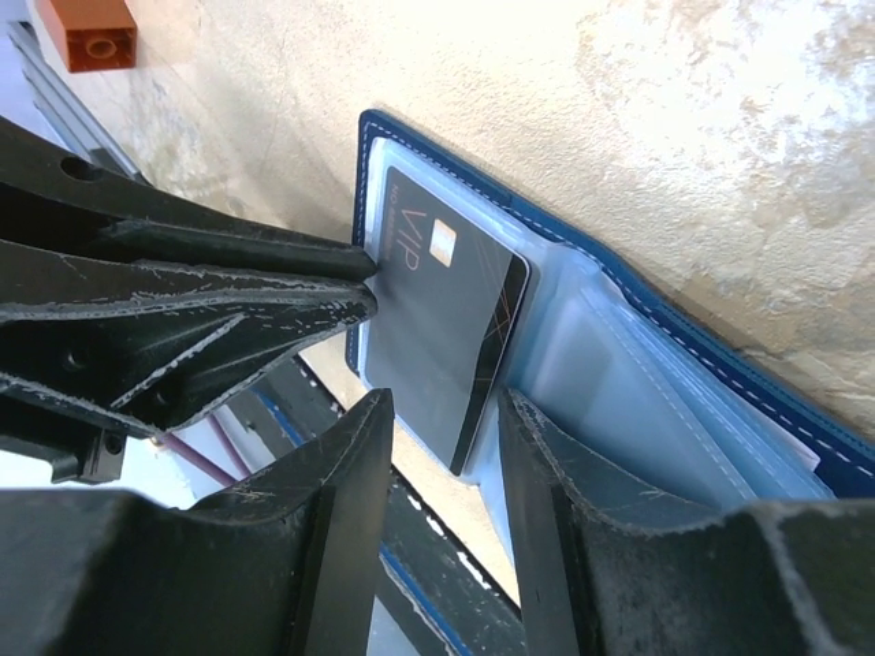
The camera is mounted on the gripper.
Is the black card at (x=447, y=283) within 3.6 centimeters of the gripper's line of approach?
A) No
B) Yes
B
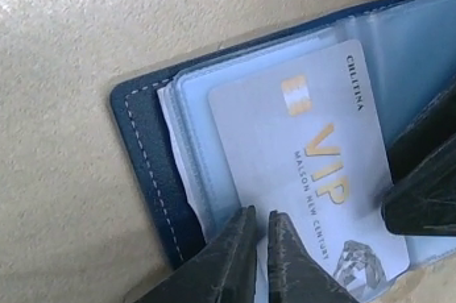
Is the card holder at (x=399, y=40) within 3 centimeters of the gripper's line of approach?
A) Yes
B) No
B
